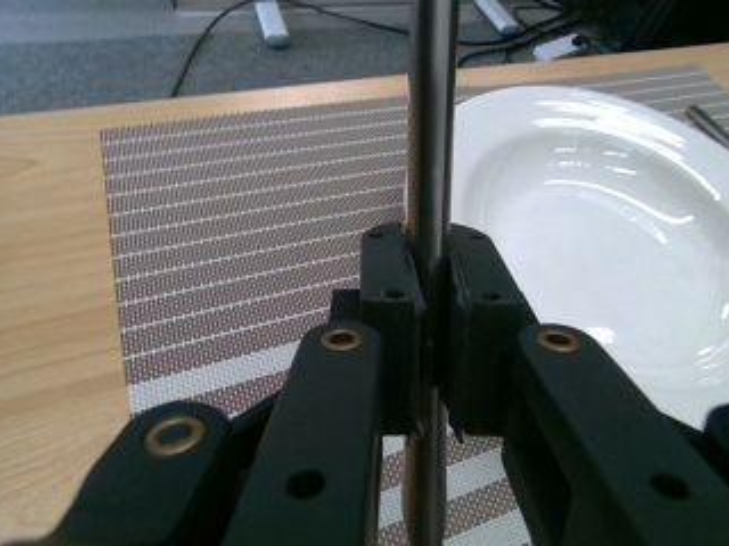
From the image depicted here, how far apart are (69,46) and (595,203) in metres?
1.532

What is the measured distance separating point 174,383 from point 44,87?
1.370m

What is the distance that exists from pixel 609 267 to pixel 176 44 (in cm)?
149.0

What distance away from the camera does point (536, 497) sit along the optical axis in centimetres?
6.9

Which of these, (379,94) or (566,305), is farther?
(379,94)

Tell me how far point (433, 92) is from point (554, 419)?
0.186 ft

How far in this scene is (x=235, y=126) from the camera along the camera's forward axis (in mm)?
286

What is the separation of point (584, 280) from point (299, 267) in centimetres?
13.9

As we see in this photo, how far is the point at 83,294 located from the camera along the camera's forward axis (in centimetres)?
21.5

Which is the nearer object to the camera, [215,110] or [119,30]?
[215,110]

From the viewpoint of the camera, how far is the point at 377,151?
0.940 feet

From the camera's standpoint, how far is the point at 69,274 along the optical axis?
220mm

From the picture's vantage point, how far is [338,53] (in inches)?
58.86

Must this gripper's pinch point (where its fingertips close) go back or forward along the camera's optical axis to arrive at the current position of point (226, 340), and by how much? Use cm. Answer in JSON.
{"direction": "forward", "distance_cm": 10.3}

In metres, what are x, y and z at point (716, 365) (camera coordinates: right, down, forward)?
(0.154, 0.040, 0.207)

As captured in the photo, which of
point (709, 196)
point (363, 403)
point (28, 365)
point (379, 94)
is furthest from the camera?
point (379, 94)

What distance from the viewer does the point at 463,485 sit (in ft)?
0.606

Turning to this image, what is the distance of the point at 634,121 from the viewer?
0.279m

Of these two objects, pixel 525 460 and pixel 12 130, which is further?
pixel 12 130

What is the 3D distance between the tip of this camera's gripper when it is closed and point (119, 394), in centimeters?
14.4

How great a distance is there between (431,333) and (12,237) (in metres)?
0.218

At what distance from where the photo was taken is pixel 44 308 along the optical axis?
0.210 m

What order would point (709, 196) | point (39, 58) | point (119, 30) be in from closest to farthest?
point (709, 196) → point (39, 58) → point (119, 30)

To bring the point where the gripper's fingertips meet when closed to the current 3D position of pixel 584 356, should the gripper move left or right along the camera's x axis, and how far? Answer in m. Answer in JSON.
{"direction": "right", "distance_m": 0.021}

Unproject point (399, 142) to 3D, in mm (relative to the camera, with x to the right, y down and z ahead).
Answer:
(21, -78, 293)

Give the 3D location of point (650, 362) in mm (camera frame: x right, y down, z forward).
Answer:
(128, 40, 213)

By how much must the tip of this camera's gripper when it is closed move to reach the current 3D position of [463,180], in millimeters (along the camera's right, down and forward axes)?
(38, -41, 133)
